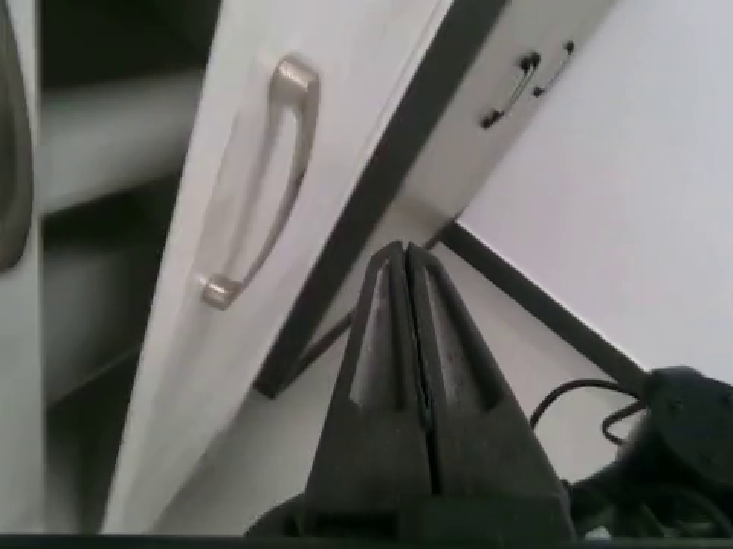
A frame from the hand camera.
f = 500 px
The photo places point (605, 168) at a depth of 979 millimeters.
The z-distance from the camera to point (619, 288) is 1087 millimeters.
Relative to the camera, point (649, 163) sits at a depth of 962 millimeters.
